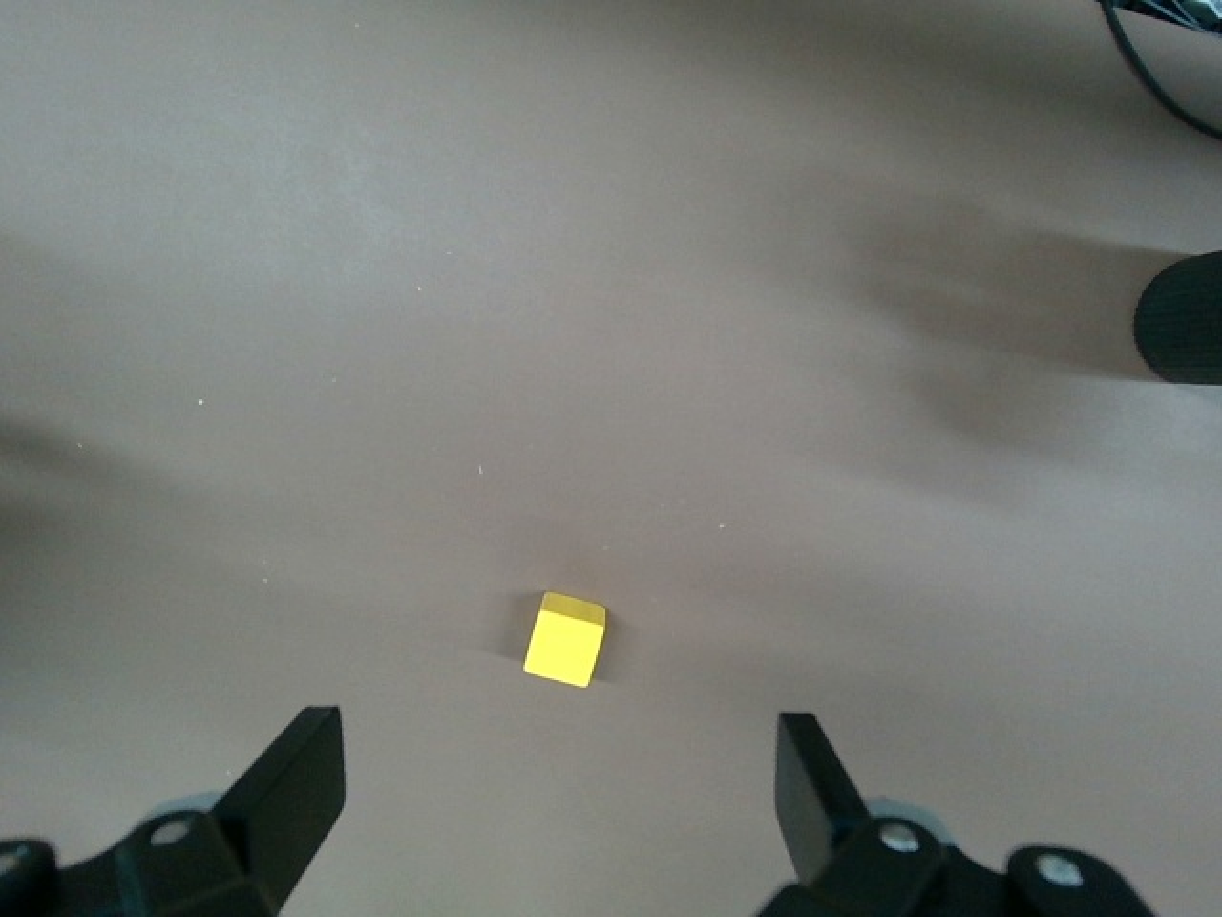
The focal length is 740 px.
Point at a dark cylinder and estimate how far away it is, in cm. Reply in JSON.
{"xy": [1177, 323], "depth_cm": 50.7}
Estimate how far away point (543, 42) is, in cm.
53.2
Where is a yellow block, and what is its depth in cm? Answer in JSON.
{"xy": [569, 625], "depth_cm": 54.8}
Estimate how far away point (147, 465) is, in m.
0.576
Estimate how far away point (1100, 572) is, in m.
0.585
